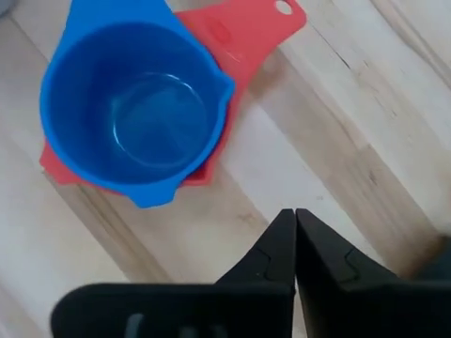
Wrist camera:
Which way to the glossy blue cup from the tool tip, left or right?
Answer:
left
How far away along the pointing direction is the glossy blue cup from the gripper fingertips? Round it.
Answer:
9 centimeters
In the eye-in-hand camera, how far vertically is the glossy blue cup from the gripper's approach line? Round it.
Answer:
4 centimeters up
